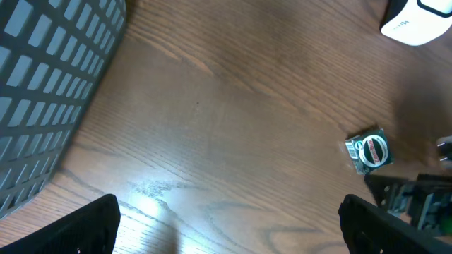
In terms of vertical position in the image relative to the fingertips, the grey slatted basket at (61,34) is further up.
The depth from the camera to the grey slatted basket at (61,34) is 21.4 centimetres.
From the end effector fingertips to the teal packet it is 39.2 centimetres.
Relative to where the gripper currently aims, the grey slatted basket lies 15.6 centimetres left and 5.7 centimetres up.
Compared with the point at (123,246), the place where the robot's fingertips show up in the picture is higher.
